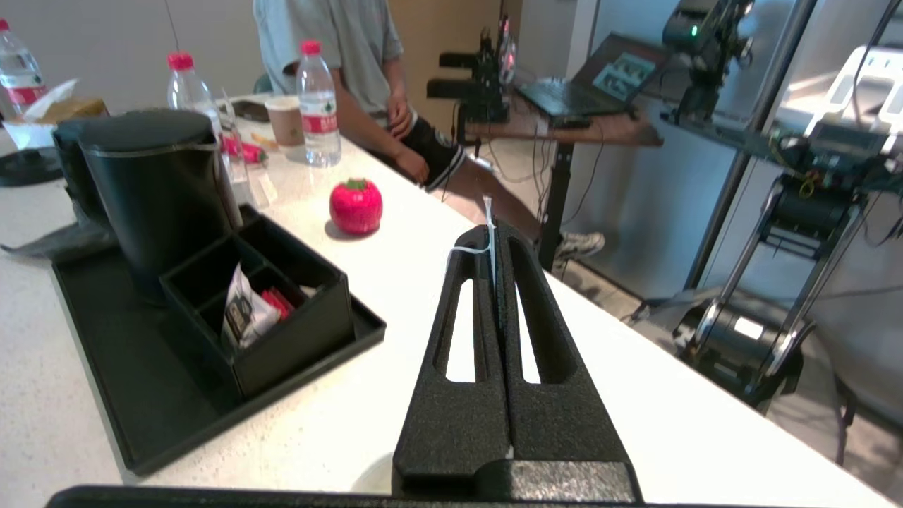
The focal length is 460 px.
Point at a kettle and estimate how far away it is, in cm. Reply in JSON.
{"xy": [151, 190], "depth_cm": 43.3}
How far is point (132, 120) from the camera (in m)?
0.464
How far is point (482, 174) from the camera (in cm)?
145.6
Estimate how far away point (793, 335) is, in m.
1.022
